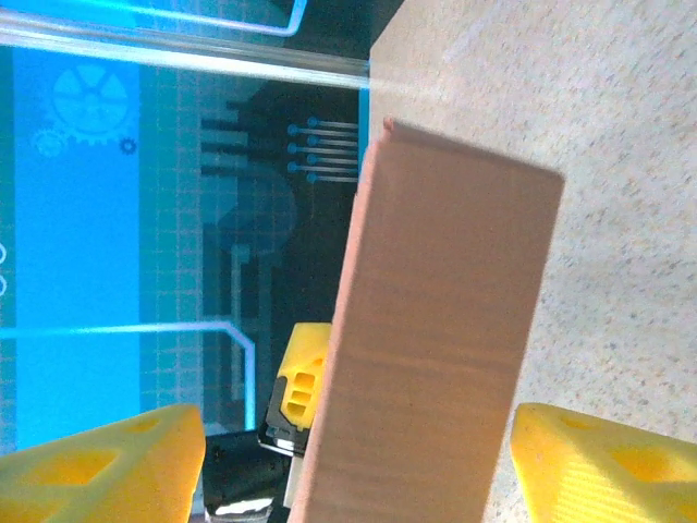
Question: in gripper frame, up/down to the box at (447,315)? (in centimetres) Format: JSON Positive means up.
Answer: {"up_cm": 2.4}

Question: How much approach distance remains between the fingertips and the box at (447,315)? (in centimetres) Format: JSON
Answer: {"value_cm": 0.6}

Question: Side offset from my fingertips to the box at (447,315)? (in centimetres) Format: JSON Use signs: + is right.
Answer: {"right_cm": 1.9}

